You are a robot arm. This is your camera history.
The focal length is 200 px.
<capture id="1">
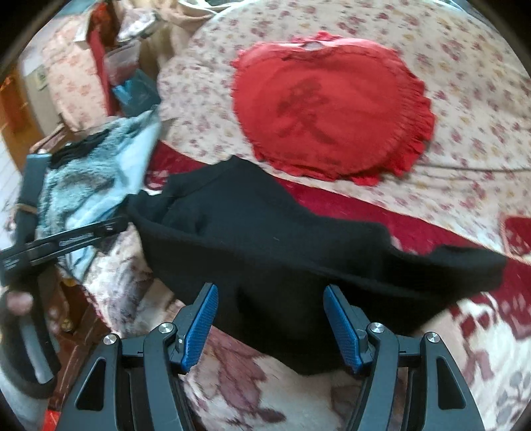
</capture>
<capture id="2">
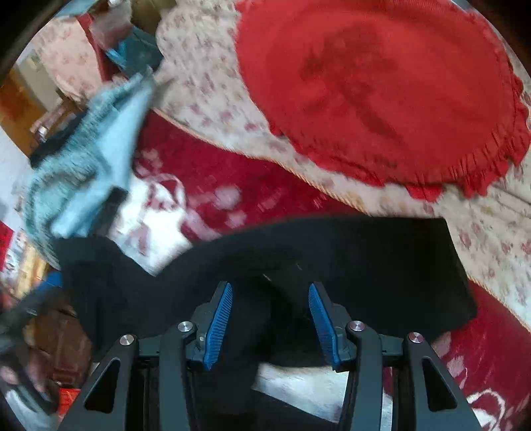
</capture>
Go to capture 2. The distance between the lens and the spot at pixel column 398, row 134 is 6.4 inches.
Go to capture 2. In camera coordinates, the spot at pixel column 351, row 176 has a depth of 9.9 inches.
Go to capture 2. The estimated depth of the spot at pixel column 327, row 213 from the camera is 7.8 inches.
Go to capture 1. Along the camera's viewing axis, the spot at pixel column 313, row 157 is 14.3 inches out.
